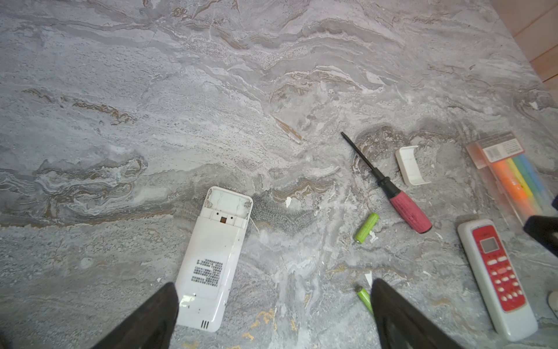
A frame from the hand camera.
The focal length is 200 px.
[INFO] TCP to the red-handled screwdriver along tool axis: 0.141 meters
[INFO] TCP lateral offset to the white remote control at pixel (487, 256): 0.285 meters to the right
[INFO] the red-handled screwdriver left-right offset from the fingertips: 0.179 meters to the right
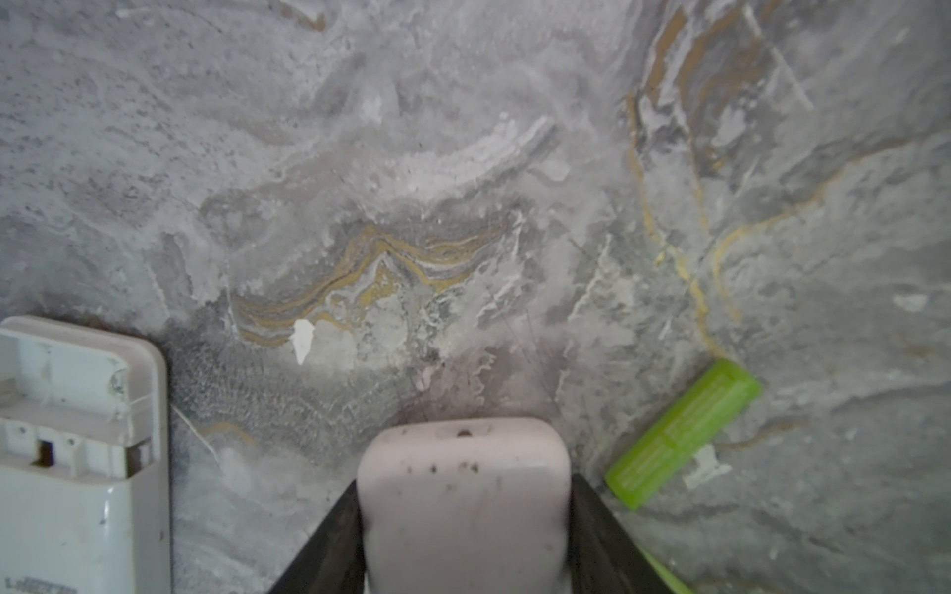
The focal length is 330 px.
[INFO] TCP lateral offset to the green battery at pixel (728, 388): 0.064 meters to the right
